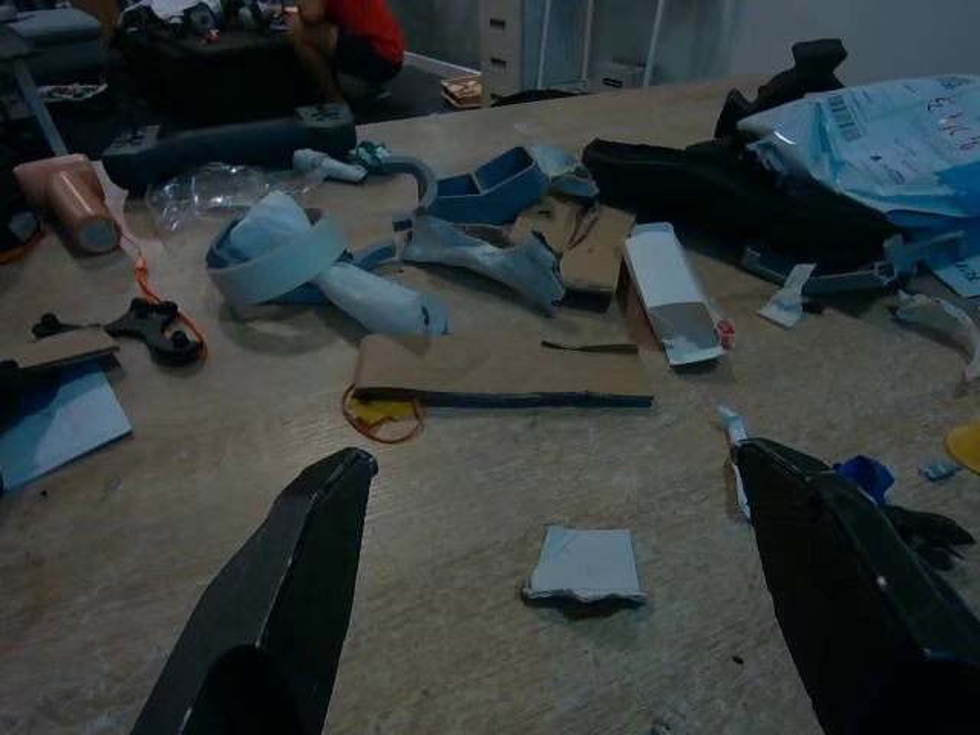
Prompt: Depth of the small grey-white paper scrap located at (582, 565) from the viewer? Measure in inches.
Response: roughly 9.1 inches

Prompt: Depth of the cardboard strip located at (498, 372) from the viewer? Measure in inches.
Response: roughly 12.2 inches

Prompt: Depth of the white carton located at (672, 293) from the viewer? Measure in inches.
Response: roughly 13.3 inches

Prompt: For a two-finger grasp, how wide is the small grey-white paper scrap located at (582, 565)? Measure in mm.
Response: roughly 37 millimetres

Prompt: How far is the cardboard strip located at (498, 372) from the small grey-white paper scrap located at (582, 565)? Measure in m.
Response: roughly 0.110 metres

